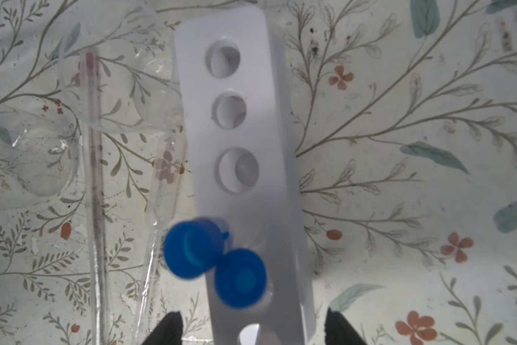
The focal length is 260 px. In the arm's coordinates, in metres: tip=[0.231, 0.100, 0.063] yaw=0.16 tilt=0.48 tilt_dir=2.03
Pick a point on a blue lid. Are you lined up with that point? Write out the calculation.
Blue lid: at (240, 279)
Spot straight below the gripper: (254, 313)
Error right in the image ≈ 0.003 m
Error up in the image ≈ 0.029 m
Image right, in the arm's axes = (cos(yaw), sin(yaw)) = (cos(0.16), sin(0.16)) = (0.987, 0.159)
Image up, in the arm's axes = (-sin(yaw), cos(yaw)) = (-0.159, 0.987)
Move = error right × image right + error up × image up = 0.003 × (0.987, 0.159) + 0.029 × (-0.159, 0.987) = (-0.002, 0.029) m
Goal = tip + move = (0.231, 0.100) + (-0.002, 0.029) = (0.229, 0.129) m
Length of the move = √((-0.002)² + 0.029²) = 0.029 m
Lined up (within 0.02 m)? 0.029 ≥ 0.02, so no
